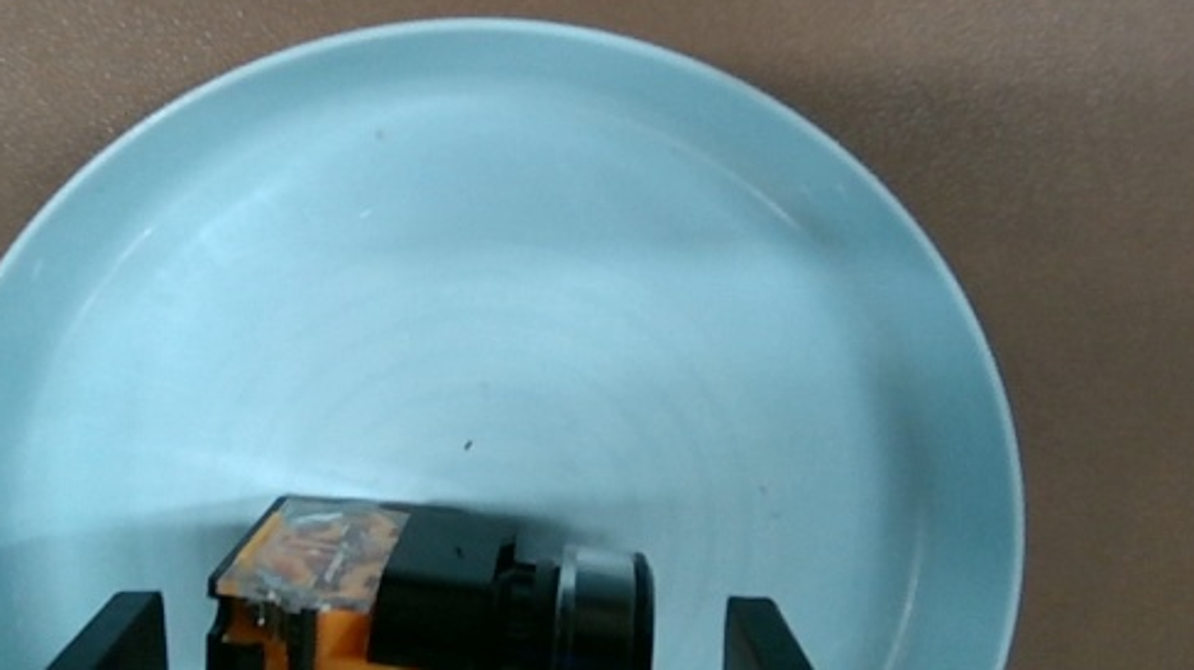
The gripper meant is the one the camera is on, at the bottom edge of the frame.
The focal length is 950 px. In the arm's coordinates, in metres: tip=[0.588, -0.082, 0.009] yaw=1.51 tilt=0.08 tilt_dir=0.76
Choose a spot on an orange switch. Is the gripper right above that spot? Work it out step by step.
Orange switch: pixel (422, 639)
Going straight down, the gripper lands at: (445, 650)
Offset right in the image ≈ -0.003 m
Offset up in the image ≈ 0.014 m
Image right, in the arm's axes = (cos(yaw), sin(yaw)) = (cos(1.51), sin(1.51)) = (0.061, 0.998)
Image up, in the arm's axes = (-sin(yaw), cos(yaw)) = (-0.998, 0.061)
Move = offset right · image right + offset up · image up = -0.003 · (0.061, 0.998) + 0.014 · (-0.998, 0.061) = (-0.014, -0.002) m
New position = tip + move = (0.588, -0.082) + (-0.014, -0.002) = (0.574, -0.084) m
Distance to move = √((-0.014)² + (-0.002)²) = 0.014 m
Lined up (within 0.02 m)? 0.014 < 0.02, so yes
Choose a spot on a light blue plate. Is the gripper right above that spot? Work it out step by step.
Light blue plate: pixel (446, 257)
Going straight down, the gripper lands at: (445, 650)
Offset right in the image ≈ 0.002 m
Offset up in the image ≈ 0.067 m
Image right, in the arm's axes = (cos(yaw), sin(yaw)) = (cos(1.51), sin(1.51)) = (0.061, 0.998)
Image up, in the arm's axes = (-sin(yaw), cos(yaw)) = (-0.998, 0.061)
Move = offset right · image right + offset up · image up = 0.002 · (0.061, 0.998) + 0.067 · (-0.998, 0.061) = (-0.067, 0.006) m
New position = tip + move = (0.588, -0.082) + (-0.067, 0.006) = (0.521, -0.076) m
Distance to move = √((-0.067)² + 0.006²) = 0.067 m
Lined up (within 0.02 m)? 0.067 ≥ 0.02, so no
